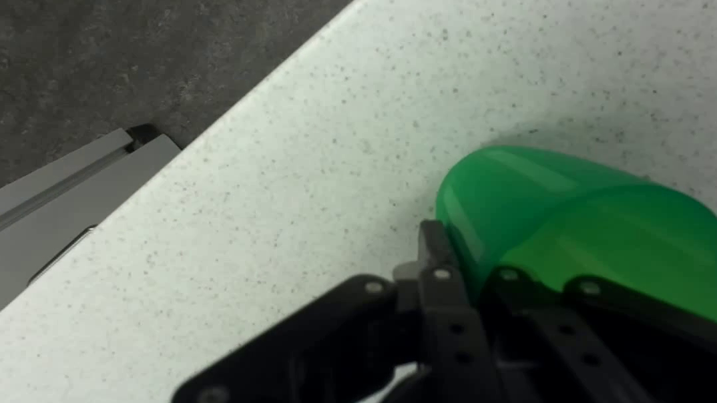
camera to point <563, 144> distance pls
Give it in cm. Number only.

21.2

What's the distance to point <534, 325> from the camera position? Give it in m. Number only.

0.100

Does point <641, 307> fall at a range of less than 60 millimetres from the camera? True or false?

false

